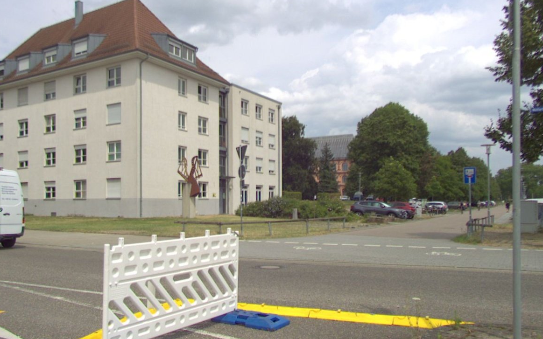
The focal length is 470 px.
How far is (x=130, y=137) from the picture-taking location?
106ft

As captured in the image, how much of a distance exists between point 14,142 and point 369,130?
5880 centimetres

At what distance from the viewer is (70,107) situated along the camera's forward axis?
1404 inches

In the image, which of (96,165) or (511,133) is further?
(96,165)

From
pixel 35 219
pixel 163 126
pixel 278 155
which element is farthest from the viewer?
pixel 278 155

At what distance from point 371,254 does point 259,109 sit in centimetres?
3717

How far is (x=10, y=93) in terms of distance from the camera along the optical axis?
3949 centimetres

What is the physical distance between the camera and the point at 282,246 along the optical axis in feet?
51.1

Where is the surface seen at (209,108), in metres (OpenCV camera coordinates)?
(-5.46, -5.20, 40.60)

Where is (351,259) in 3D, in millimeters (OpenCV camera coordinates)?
(2015, 2251, 12148)

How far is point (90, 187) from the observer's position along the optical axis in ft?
112

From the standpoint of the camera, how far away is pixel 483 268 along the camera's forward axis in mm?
10926

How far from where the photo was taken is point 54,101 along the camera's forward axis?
36.5m

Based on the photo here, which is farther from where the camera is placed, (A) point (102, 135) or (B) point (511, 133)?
(A) point (102, 135)

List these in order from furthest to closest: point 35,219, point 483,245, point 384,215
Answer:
1. point 384,215
2. point 483,245
3. point 35,219

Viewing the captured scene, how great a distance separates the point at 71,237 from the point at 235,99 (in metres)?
27.3

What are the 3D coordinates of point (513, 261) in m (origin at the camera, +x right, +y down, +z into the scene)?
(5.81, 2.19, 12.06)

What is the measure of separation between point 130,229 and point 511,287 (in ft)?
57.9

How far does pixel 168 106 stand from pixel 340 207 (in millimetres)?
16032

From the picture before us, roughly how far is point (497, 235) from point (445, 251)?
8.08m

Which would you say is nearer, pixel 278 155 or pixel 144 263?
pixel 144 263

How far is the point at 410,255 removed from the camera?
1323 cm

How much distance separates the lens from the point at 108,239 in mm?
18316
